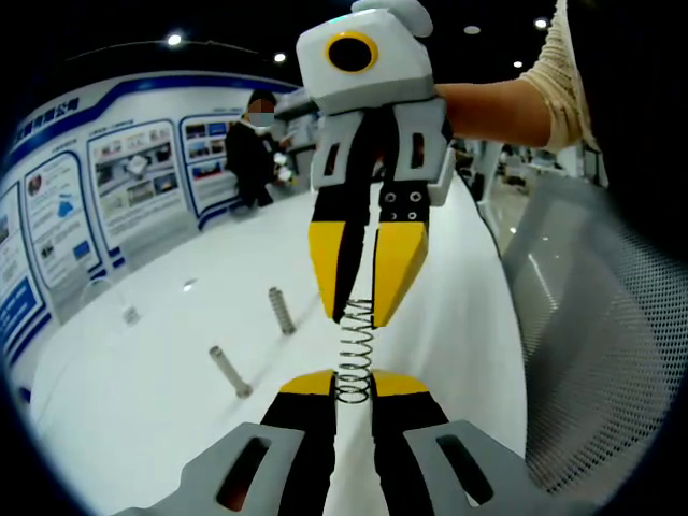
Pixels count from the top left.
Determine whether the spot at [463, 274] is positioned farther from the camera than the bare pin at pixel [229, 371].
Yes.
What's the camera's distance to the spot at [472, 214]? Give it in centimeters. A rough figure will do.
55 cm.
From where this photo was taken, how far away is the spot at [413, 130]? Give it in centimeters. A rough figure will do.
10 cm.
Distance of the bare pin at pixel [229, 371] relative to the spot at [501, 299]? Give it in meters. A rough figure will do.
0.30 m.
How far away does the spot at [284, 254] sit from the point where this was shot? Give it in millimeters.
487 mm.
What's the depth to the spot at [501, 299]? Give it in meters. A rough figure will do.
0.23 m.
